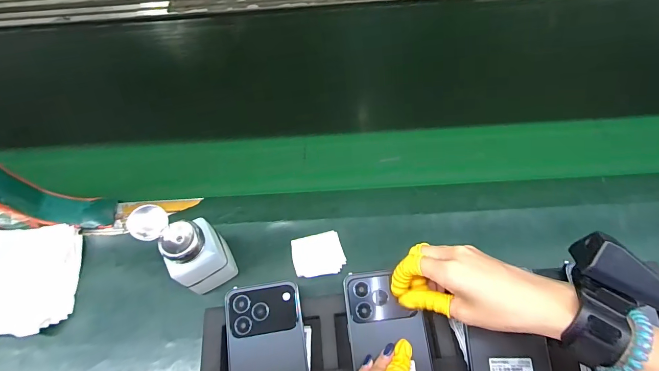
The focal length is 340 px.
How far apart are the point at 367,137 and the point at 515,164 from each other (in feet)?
0.675

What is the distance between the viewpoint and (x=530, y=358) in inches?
13.04

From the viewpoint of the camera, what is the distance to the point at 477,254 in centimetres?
30.1

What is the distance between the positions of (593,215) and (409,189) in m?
0.231

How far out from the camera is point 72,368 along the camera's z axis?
14.46 inches

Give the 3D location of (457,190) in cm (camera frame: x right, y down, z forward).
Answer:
(16.8, 0.7, 45.1)

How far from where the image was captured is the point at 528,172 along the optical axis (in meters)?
0.470

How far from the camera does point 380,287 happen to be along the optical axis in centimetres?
35.1

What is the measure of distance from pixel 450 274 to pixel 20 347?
46.0 centimetres

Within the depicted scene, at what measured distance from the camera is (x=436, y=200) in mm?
444

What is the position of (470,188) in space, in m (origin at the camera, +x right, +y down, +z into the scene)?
(0.187, 0.004, 0.455)

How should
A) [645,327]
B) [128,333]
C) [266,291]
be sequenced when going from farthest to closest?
[128,333] → [266,291] → [645,327]

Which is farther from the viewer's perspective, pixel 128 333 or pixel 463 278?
pixel 128 333

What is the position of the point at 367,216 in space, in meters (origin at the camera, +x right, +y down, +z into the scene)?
(0.049, 0.040, 0.441)

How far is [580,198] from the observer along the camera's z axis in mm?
447

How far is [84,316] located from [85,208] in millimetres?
136

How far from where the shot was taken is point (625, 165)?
0.458 meters

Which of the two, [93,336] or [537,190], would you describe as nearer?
[93,336]

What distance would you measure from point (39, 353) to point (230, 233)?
23.6 centimetres

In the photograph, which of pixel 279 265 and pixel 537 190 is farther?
pixel 537 190

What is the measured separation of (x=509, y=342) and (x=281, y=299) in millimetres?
227

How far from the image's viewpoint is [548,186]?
462 millimetres

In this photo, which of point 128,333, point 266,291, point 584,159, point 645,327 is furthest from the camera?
point 584,159
